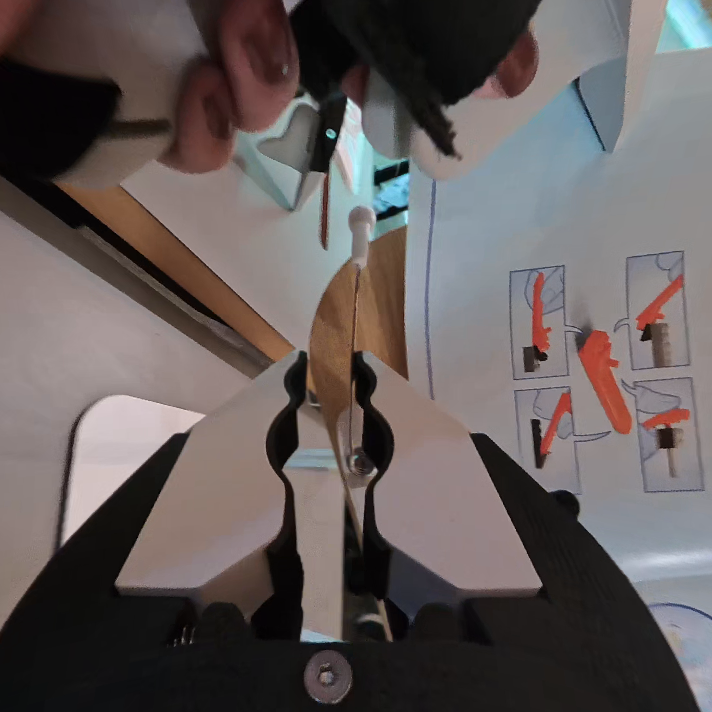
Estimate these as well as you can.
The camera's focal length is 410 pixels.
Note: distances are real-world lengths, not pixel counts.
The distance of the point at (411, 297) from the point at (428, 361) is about 22 millimeters.
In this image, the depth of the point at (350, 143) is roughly 654 millimeters.
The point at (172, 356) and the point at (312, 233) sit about 228 millimeters from each other.
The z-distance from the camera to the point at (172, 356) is 291 millimeters.
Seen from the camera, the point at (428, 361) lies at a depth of 144 millimeters.
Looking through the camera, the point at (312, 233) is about 457 millimeters away.
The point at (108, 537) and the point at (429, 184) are 124 millimeters apart.
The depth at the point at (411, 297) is 141 millimeters.
